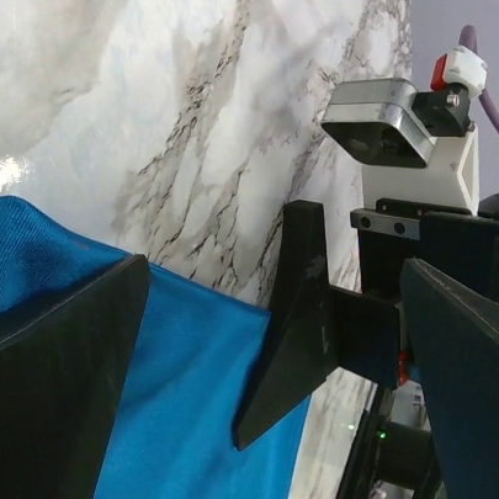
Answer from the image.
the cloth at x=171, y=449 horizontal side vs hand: left
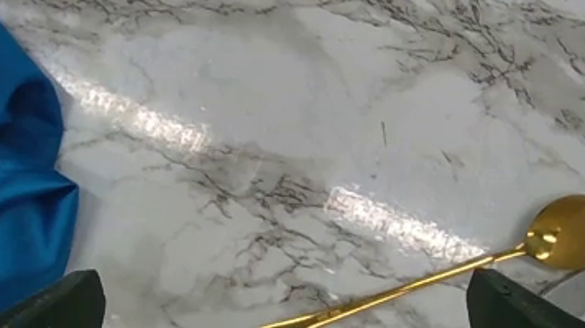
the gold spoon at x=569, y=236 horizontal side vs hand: right
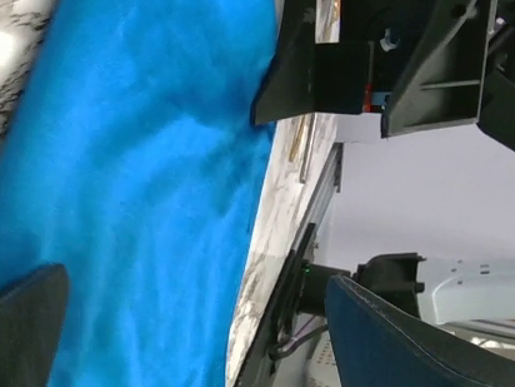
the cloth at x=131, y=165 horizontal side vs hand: left
